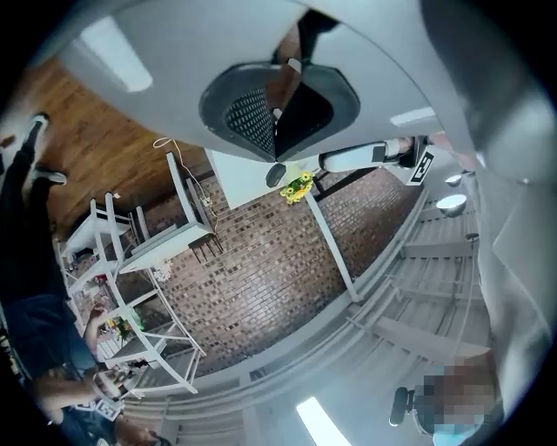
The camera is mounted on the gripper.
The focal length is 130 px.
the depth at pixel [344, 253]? 1.69 m
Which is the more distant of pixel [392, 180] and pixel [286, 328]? Pixel [392, 180]
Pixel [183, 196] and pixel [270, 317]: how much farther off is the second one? 0.52 m
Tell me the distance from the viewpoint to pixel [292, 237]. 1.57 m
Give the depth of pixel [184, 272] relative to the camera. 1.23 m
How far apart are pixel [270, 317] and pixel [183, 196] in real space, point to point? 1.49 m
